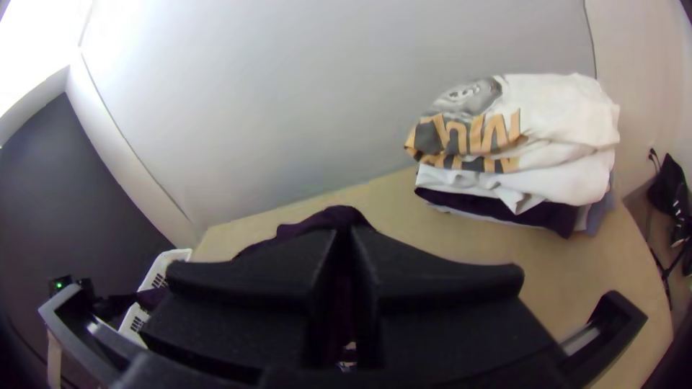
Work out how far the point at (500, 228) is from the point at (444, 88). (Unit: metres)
0.385
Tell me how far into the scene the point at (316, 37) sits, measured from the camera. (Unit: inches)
21.8
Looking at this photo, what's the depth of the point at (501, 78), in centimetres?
34.7
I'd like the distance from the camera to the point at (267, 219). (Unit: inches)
28.6
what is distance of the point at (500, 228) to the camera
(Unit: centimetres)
34.1
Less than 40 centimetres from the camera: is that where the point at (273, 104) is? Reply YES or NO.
NO
